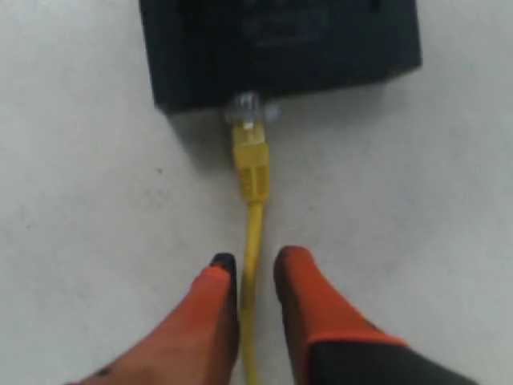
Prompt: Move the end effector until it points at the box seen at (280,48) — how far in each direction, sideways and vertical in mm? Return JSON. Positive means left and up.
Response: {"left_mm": -7, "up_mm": 68}

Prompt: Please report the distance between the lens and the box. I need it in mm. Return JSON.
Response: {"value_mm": 121}

